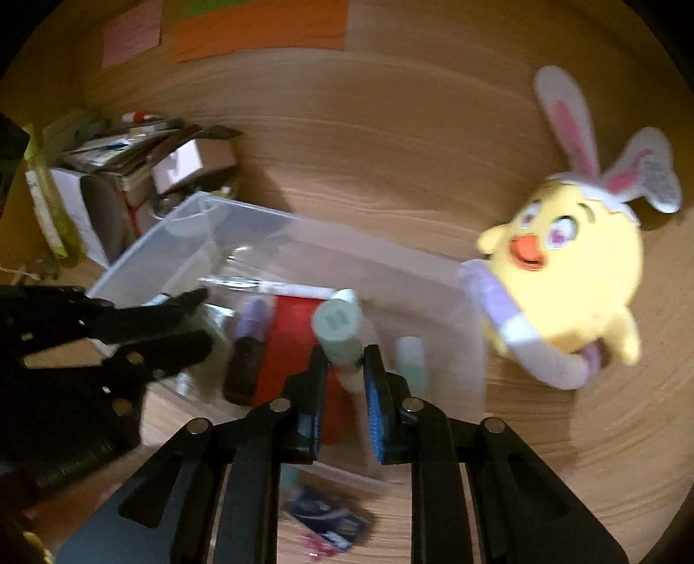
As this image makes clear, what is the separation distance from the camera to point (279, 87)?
0.209 metres

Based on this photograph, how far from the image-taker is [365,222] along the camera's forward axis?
1.001ft

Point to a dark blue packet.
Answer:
(325, 519)

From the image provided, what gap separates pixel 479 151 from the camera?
0.701 ft

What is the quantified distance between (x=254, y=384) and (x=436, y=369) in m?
0.134

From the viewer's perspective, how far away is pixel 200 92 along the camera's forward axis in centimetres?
21.5

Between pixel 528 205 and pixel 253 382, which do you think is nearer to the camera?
pixel 253 382

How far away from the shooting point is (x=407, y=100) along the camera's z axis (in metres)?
0.198

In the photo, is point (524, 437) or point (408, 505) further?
point (524, 437)

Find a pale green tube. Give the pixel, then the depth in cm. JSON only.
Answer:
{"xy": [340, 329], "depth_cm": 10.6}

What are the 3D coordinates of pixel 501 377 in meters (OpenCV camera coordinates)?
(0.146, 0.082, 0.208)

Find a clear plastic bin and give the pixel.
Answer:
(142,247)

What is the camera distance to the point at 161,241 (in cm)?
18.3

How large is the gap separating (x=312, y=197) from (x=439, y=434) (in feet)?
0.925

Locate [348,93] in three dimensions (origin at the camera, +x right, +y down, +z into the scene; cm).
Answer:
(0.5, -18.4, 20.5)

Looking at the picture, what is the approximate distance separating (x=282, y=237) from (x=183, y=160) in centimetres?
13.8

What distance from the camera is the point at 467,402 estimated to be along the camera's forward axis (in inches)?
5.00

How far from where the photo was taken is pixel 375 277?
0.741 ft

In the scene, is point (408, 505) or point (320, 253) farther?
point (320, 253)

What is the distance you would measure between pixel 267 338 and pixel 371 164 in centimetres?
19.6
